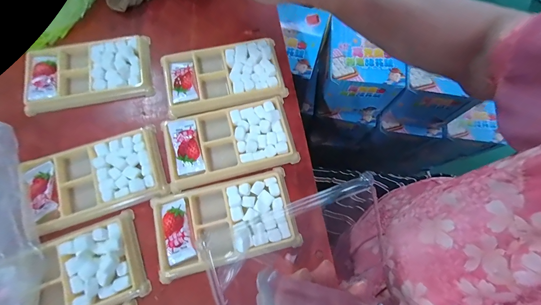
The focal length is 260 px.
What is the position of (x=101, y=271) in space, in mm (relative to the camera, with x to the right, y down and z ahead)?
(-150, 105, 230)

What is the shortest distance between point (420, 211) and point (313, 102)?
401mm

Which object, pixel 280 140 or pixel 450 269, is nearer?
pixel 450 269

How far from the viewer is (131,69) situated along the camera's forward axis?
0.975ft

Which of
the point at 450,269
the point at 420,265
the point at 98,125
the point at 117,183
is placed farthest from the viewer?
the point at 98,125

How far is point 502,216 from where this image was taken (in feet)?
0.605

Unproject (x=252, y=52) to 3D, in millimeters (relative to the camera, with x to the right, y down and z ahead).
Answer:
(-21, -119, 307)

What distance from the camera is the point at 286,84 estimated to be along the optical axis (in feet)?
1.013

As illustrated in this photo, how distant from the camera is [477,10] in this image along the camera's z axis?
246 millimetres

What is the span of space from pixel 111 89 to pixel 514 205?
0.381 metres

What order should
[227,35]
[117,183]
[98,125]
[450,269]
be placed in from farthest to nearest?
[227,35]
[98,125]
[117,183]
[450,269]

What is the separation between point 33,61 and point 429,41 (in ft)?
1.432

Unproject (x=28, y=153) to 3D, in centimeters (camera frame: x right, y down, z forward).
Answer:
(-25.4, 0.1, 27.2)

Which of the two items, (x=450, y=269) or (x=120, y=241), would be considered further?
(x=120, y=241)

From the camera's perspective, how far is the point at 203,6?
1.114ft

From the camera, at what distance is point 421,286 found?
22.7 centimetres

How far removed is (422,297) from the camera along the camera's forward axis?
0.224 m

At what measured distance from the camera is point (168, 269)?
242mm

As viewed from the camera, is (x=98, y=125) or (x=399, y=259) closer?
(x=399, y=259)

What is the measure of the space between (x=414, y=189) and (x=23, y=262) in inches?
18.35

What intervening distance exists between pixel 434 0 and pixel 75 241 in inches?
16.15

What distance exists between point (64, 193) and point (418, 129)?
66.6cm

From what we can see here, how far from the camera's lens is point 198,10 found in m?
0.340
